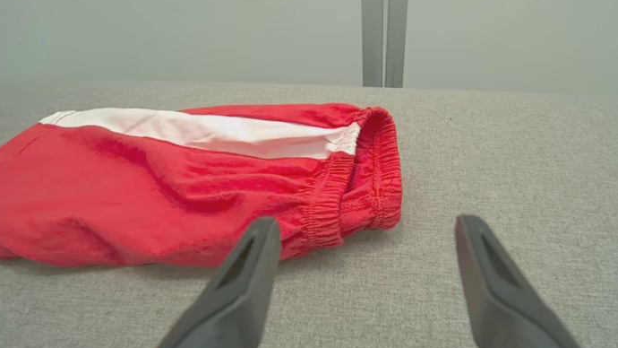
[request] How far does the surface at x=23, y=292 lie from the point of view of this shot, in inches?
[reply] 11 inches
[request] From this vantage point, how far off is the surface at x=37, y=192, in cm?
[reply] 31 centimeters
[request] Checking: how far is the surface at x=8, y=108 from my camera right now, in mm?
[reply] 496 millimeters
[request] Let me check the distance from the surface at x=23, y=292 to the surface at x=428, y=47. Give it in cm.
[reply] 69 centimeters
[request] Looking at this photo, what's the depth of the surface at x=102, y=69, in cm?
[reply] 91 centimeters
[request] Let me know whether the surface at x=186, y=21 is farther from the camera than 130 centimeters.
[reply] no
